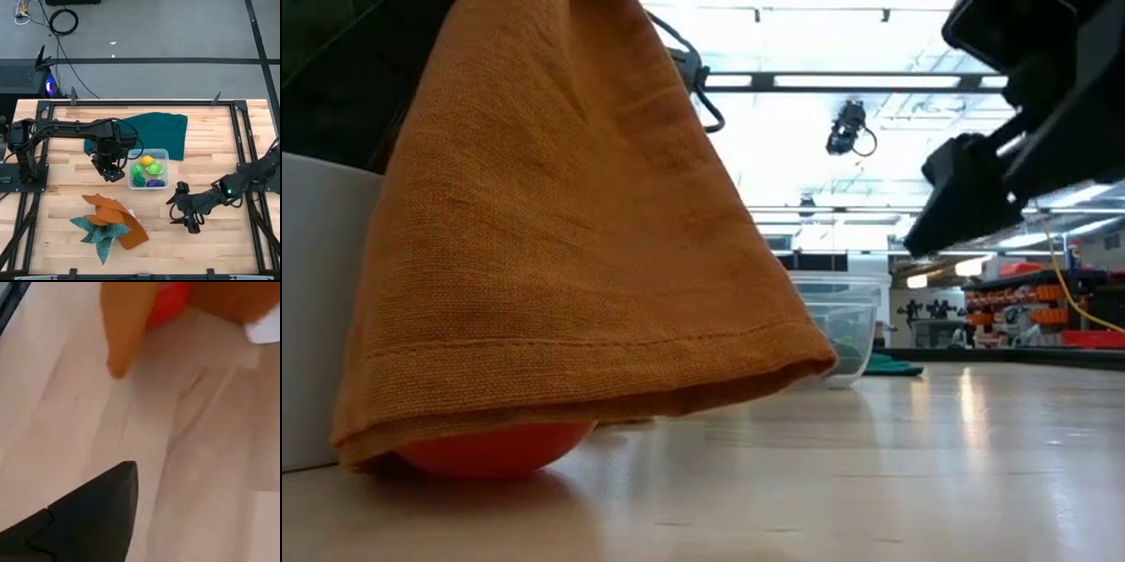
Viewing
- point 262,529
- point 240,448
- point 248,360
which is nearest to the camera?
point 262,529

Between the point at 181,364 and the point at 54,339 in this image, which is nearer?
the point at 181,364

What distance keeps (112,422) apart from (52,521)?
0.158 metres

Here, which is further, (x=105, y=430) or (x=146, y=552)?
(x=105, y=430)

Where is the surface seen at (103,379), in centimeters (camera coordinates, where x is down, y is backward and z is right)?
(-2.8, -25.1, -2.3)

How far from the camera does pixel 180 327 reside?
0.255 metres

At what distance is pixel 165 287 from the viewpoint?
23.2 centimetres

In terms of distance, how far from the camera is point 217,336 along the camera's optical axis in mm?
242

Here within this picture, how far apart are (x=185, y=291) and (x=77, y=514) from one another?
0.201 meters

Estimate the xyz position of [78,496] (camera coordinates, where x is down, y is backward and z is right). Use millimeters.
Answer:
(16, -85, -13)

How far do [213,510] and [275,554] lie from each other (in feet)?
0.122

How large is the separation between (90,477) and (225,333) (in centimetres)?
12.5

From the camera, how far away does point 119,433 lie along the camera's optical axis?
0.225 m

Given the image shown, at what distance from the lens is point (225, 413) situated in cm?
21.1

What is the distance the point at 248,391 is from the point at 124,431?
0.077 meters

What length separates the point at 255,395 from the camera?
0.211m

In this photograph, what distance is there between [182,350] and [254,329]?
0.162ft

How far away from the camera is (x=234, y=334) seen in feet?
0.780

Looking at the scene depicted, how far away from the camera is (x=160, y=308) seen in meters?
0.239

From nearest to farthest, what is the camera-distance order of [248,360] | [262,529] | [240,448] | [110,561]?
[110,561], [262,529], [240,448], [248,360]

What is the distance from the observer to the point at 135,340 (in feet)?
0.648

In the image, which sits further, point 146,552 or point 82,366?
point 82,366

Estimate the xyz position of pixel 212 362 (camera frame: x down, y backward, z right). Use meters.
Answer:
(-0.038, -0.232, 0.046)
